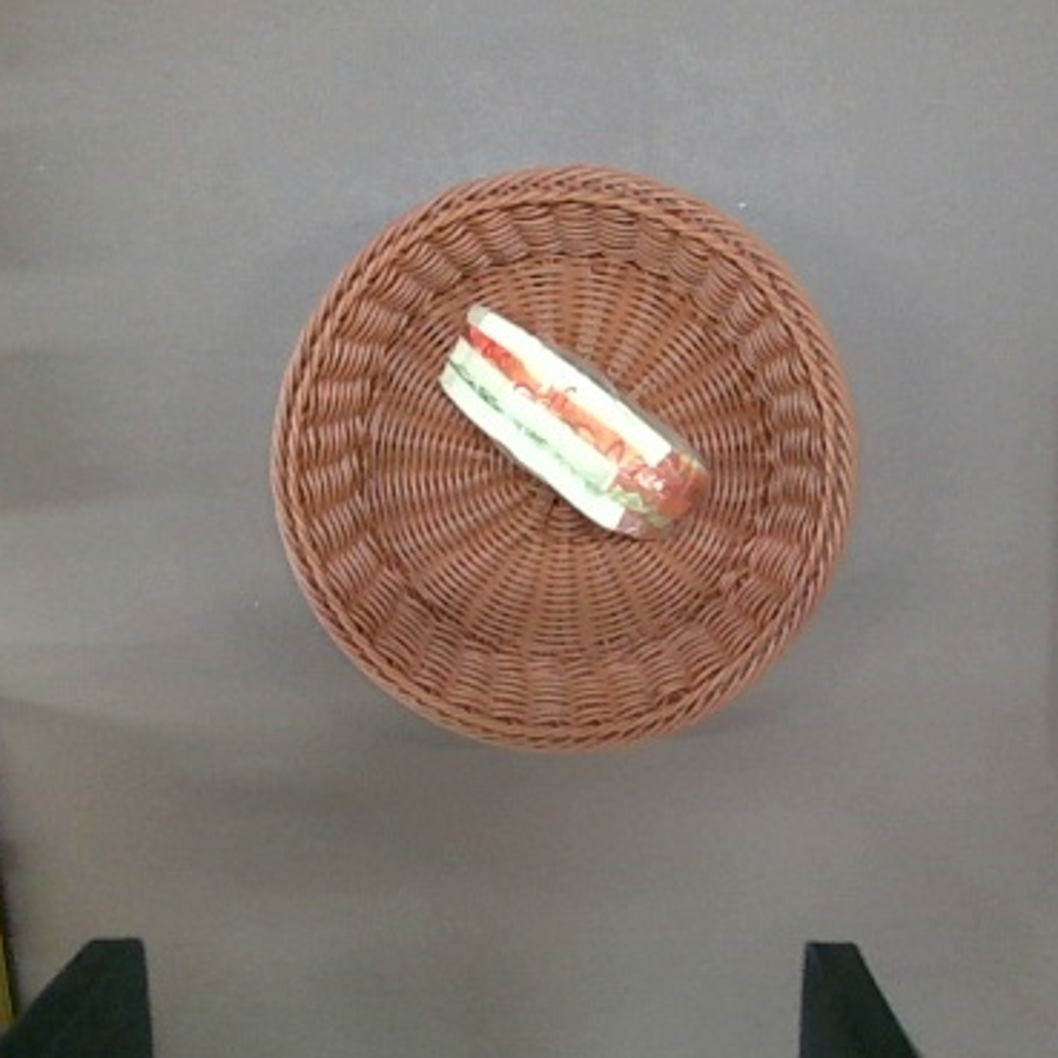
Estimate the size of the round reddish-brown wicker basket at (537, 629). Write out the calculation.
Real span ≈ 29.2 cm
Edge pixels: (563, 167), (563, 746)
Apparent span = 746 - 167 = 579 px
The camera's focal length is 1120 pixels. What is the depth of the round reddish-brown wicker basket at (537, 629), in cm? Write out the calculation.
Distance from the camera = focal length × real span / apparent span = 1120 × 29.2 / 579 = 56.5 cm
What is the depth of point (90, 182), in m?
0.582
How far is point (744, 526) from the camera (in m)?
0.606
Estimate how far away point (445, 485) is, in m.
0.606
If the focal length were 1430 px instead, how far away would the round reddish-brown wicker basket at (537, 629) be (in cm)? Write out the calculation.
Distance from the camera = focal length × real span / apparent span = 1430 × 29.2 / 579 = 72.1 cm
